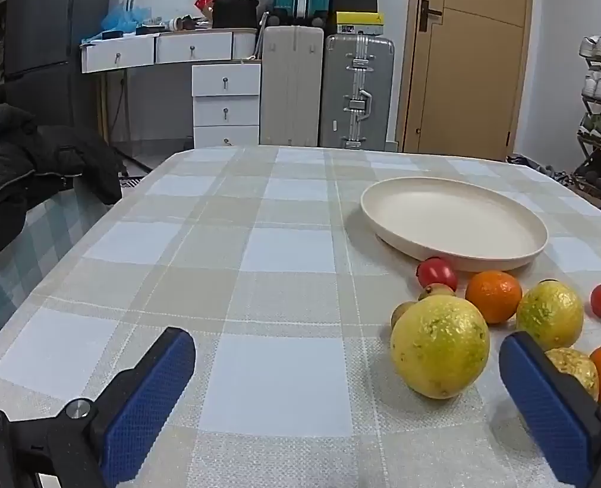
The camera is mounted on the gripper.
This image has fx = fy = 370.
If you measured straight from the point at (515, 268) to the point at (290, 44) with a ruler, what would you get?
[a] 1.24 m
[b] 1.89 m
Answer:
[b] 1.89 m
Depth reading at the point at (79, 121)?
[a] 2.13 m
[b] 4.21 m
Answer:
[a] 2.13 m
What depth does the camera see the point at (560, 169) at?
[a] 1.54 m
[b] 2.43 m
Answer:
[b] 2.43 m
